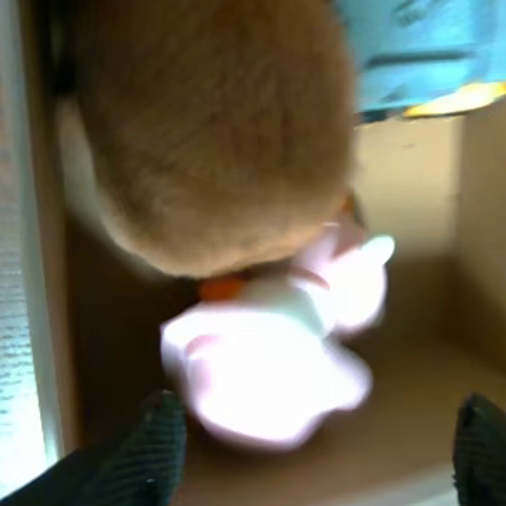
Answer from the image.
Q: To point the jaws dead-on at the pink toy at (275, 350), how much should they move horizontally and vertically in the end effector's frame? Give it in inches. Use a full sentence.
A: The in-plane displacement from the gripper axis to the pink toy at (275, 350) amounts to 0.4 inches to the left and 0.9 inches down.
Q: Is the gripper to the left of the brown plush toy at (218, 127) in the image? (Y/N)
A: N
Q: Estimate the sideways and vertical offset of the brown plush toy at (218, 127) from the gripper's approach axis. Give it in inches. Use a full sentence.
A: The alignment correction needed for the brown plush toy at (218, 127) in the gripper's frame is 0.8 inches to the left and 1.8 inches up.
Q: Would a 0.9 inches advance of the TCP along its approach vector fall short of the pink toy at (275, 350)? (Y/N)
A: Y
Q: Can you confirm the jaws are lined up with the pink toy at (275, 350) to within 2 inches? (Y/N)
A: Y
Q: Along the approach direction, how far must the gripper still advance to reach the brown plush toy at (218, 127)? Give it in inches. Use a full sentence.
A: Depth-wise, along the approach, the brown plush toy at (218, 127) lies in front of the fingers by 1.9 inches.
